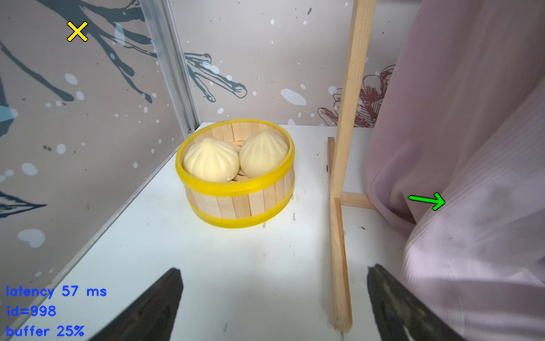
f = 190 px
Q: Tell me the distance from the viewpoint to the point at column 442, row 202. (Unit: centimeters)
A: 11.8
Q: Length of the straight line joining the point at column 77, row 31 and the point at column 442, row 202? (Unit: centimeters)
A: 44.5
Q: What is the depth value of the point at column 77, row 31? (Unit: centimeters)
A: 26.2
